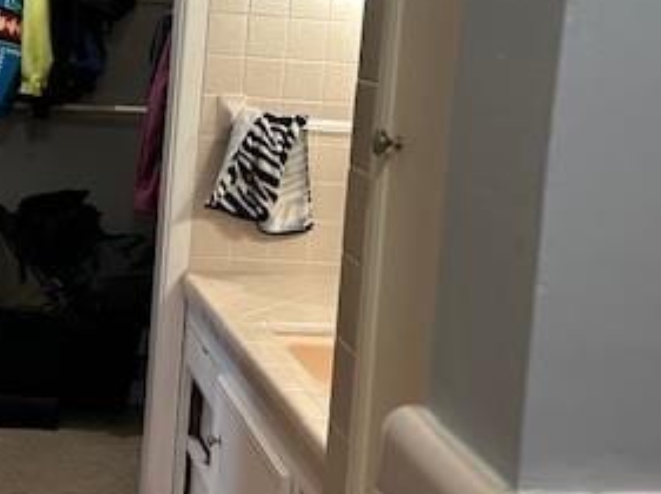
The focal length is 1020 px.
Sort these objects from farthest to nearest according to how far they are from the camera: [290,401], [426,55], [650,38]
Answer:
[290,401] → [426,55] → [650,38]

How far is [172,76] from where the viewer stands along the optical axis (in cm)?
251

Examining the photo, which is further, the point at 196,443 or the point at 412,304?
the point at 196,443

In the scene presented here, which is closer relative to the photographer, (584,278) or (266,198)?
(584,278)

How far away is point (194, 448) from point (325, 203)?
2.32 feet

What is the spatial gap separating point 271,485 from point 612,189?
56.7 inches

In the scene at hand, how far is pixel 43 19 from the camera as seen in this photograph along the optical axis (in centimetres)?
314

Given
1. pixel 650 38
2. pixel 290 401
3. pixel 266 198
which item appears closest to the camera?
pixel 650 38

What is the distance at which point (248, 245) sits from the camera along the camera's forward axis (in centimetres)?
264

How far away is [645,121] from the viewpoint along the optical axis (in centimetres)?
53

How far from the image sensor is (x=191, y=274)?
2.60 meters

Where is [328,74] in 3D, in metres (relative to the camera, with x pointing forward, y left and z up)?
(2.63, 0.01, 0.44)

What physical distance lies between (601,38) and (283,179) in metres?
2.07

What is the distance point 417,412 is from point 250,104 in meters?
2.00

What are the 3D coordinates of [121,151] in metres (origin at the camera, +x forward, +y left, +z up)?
(3.69, 0.77, 0.35)

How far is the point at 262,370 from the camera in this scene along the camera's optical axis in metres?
1.88

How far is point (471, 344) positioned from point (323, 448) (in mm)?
1012

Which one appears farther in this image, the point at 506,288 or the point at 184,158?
the point at 184,158

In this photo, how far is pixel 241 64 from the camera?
2.55 metres

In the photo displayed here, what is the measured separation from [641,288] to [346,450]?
695 mm

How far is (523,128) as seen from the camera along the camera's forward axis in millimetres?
540

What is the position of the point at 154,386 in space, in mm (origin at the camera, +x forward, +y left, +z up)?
(2669, 458, -362)

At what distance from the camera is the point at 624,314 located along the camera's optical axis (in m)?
0.55
